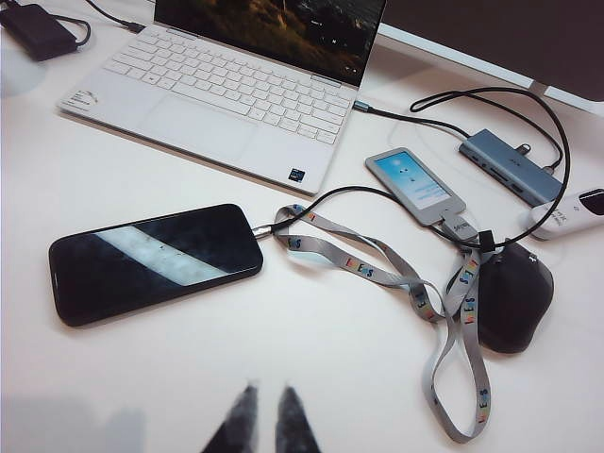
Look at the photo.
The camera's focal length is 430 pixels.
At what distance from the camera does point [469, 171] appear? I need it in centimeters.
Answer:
52.3 centimeters
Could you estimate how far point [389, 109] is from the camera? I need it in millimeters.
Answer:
573 millimeters
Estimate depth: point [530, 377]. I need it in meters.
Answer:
0.365 meters
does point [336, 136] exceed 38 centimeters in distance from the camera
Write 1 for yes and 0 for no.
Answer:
1
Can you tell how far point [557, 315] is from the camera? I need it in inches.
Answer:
16.1 inches
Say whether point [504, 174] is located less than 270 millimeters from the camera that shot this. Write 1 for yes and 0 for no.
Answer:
0
